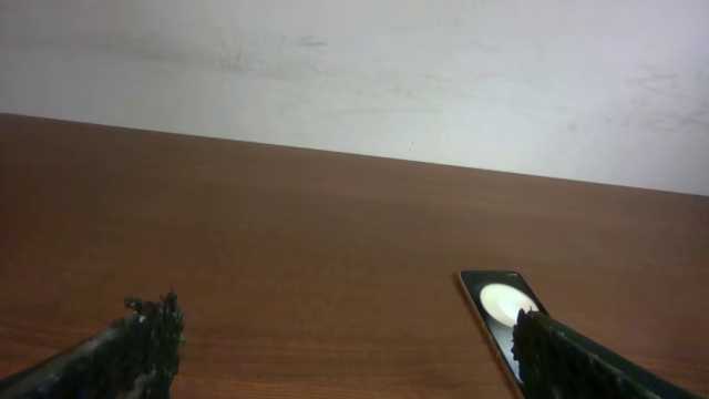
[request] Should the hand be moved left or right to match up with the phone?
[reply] Right.
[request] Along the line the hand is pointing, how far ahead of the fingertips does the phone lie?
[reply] 0.212 metres.
